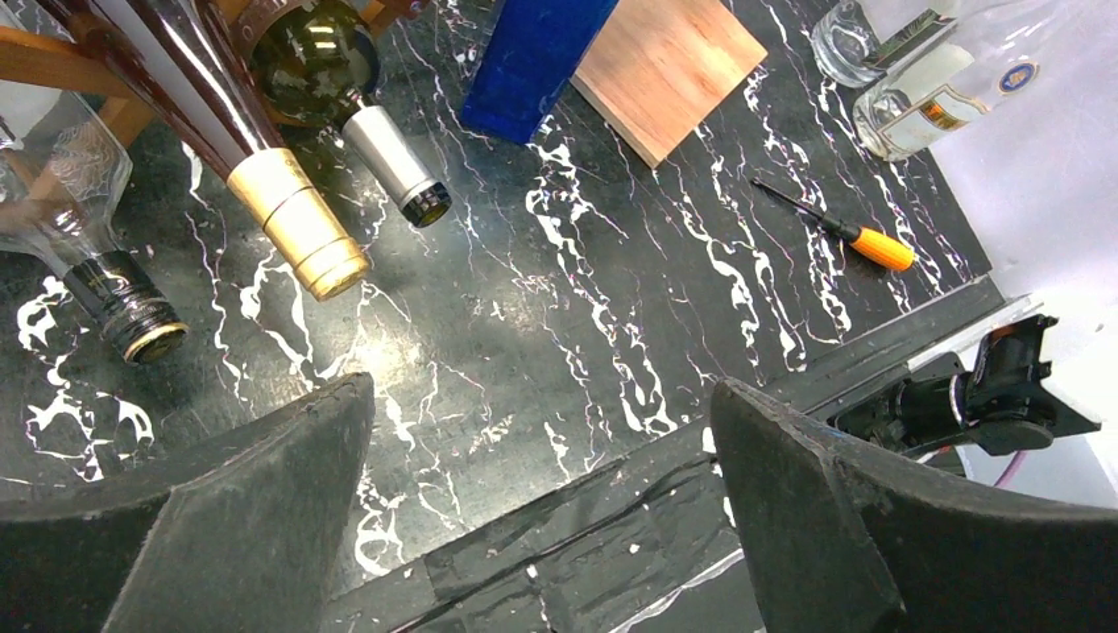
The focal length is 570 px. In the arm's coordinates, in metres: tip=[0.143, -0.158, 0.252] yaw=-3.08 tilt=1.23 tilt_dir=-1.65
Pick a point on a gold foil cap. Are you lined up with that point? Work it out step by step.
Gold foil cap: at (269, 183)
Where the gripper would land if lowered straight down: (402, 464)
Offset right in the image ≈ -0.084 m
Offset up in the image ≈ 0.097 m
Image right, in the arm's axes = (cos(yaw), sin(yaw)) = (cos(-3.08), sin(-3.08)) = (-0.998, -0.062)
Image up, in the arm's axes = (-sin(yaw), cos(yaw)) = (0.062, -0.998)
Move = offset right × image right + offset up × image up = -0.084 × (-0.998, -0.062) + 0.097 × (0.062, -0.998) = (0.090, -0.092) m
New position = tip + move = (0.143, -0.158) + (0.090, -0.092) = (0.233, -0.250) m
Length of the move = √(0.090² + (-0.092)²) = 0.129 m
Lined up (within 0.02 m)? 0.129 ≥ 0.02, so no
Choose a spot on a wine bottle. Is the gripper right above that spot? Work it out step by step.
Wine bottle: at (63, 158)
Where the gripper would land if lowered straight down: (402, 464)
Offset right in the image ≈ -0.179 m
Offset up in the image ≈ 0.124 m
Image right, in the arm's axes = (cos(yaw), sin(yaw)) = (cos(-3.08), sin(-3.08)) = (-0.998, -0.062)
Image up, in the arm's axes = (-sin(yaw), cos(yaw)) = (0.062, -0.998)
Move = offset right × image right + offset up × image up = -0.179 × (-0.998, -0.062) + 0.124 × (0.062, -0.998) = (0.186, -0.113) m
New position = tip + move = (0.143, -0.158) + (0.186, -0.113) = (0.329, -0.271) m
Length of the move = √(0.186² + (-0.113)²) = 0.218 m
Lined up (within 0.02 m)? 0.218 ≥ 0.02, so no
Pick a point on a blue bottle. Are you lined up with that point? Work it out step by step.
Blue bottle: at (545, 29)
Where the gripper would land if lowered straight down: (402, 464)
Offset right in the image ≈ 0.047 m
Offset up in the image ≈ 0.252 m
Image right, in the arm's axes = (cos(yaw), sin(yaw)) = (cos(-3.08), sin(-3.08)) = (-0.998, -0.062)
Image up, in the arm's axes = (-sin(yaw), cos(yaw)) = (0.062, -0.998)
Move = offset right × image right + offset up × image up = 0.047 × (-0.998, -0.062) + 0.252 × (0.062, -0.998) = (-0.031, -0.254) m
New position = tip + move = (0.143, -0.158) + (-0.031, -0.254) = (0.112, -0.412) m
Length of the move = √((-0.031)² + (-0.254)²) = 0.256 m
Lined up (within 0.02 m)? 0.256 ≥ 0.02, so no
